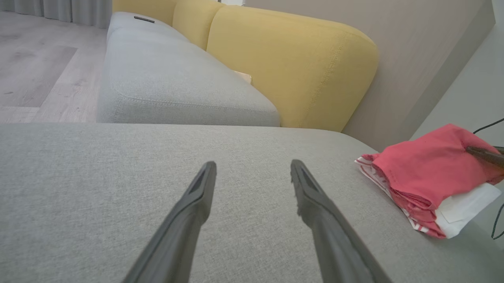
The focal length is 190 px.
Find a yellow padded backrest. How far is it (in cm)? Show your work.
Position in the image: (295, 67)
Opposite edges: (280, 117), (299, 15)
Size in pixels = √((299 - 280)² + (117 - 15)²) = 104 px
Actual size ≈ 42.7 cm
Distance = focal length × actual size / size in pixels = 190 × 42.7 / 104 = 78.0 cm
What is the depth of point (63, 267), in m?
0.118
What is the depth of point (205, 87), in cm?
60.0
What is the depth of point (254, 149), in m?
0.322
